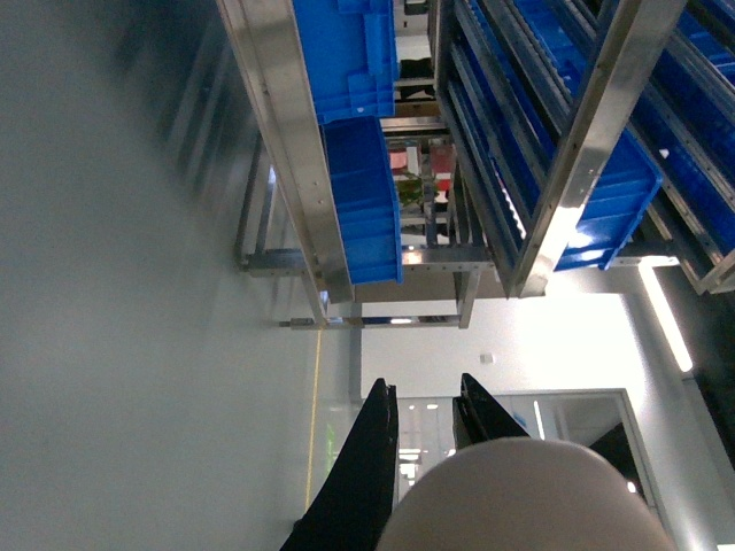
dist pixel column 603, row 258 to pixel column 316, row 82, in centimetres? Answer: Approximately 87.4cm
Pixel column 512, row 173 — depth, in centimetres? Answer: Approximately 126.3cm
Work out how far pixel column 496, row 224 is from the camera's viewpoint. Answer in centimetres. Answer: Approximately 141.6cm
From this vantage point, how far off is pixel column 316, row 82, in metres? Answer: Approximately 0.803m
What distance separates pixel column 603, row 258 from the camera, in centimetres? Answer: Approximately 123.1cm
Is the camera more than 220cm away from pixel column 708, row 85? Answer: No
